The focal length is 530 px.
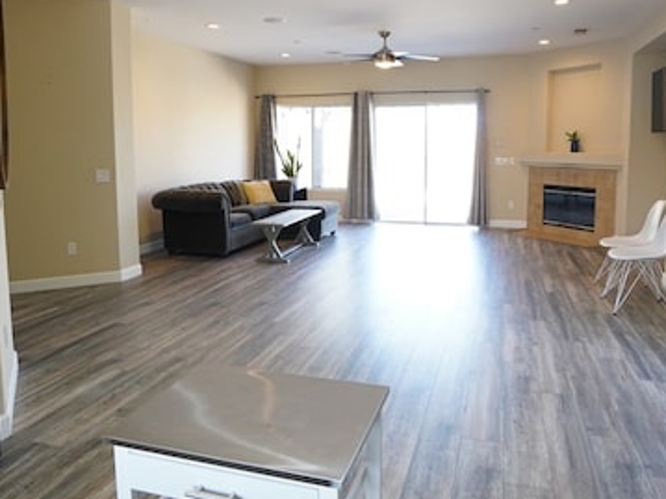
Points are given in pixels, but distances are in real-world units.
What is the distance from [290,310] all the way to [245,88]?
19.1 feet

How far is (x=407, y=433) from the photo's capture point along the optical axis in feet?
8.78

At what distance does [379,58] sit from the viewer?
5.91 meters

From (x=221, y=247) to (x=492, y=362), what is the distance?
155 inches

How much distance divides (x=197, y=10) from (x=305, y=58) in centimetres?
345

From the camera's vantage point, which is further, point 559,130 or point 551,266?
point 559,130

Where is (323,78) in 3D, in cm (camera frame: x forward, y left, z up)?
(913, 16, 303)

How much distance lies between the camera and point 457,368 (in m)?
3.39

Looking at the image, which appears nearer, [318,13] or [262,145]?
[318,13]

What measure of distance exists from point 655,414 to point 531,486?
997 mm

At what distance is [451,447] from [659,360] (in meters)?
1.78

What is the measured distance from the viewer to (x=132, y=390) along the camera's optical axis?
3097 mm

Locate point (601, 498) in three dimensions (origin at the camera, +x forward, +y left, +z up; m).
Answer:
(2.18, -1.05, -0.95)

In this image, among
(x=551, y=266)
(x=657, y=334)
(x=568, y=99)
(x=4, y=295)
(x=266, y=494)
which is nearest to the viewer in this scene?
(x=266, y=494)

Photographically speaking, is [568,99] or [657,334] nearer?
[657,334]

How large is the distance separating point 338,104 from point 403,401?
23.1 feet

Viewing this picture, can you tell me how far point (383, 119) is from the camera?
910 centimetres

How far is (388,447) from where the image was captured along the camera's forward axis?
101 inches

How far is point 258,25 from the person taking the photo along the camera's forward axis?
19.6 ft

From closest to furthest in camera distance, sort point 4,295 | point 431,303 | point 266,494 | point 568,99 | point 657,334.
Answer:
point 266,494 → point 4,295 → point 657,334 → point 431,303 → point 568,99

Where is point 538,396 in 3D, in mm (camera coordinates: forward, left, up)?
(3010, -1131, -789)

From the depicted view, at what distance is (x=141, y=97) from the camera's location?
254 inches

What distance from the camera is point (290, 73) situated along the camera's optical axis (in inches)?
365
